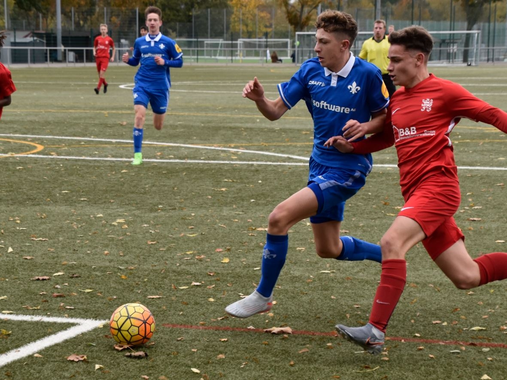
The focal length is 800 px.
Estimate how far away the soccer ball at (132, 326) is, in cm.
463.3
